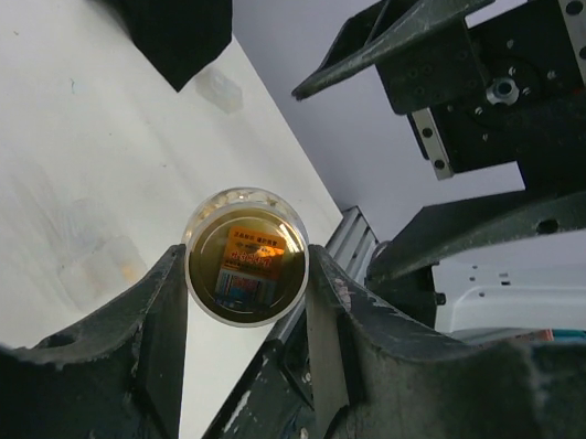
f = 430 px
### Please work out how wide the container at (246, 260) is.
Looks like 3.7cm.

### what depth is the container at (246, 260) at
About 13.2cm.

